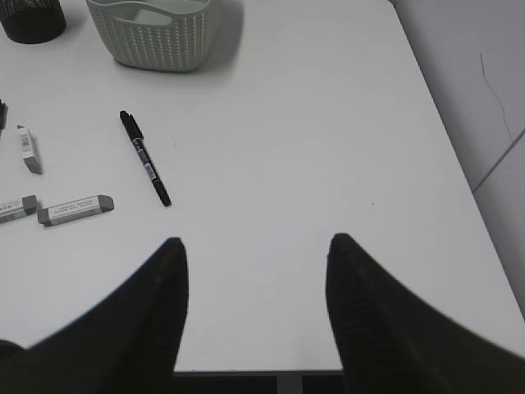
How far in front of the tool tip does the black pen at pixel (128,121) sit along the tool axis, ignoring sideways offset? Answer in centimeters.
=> 34.2 cm
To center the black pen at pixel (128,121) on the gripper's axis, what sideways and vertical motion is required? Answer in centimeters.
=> 14.0 cm left and 5.2 cm down
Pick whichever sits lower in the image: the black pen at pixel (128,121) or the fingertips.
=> the fingertips
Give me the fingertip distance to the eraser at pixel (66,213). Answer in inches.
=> 12.2 in
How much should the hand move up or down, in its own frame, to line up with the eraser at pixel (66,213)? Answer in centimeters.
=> 10.8 cm down
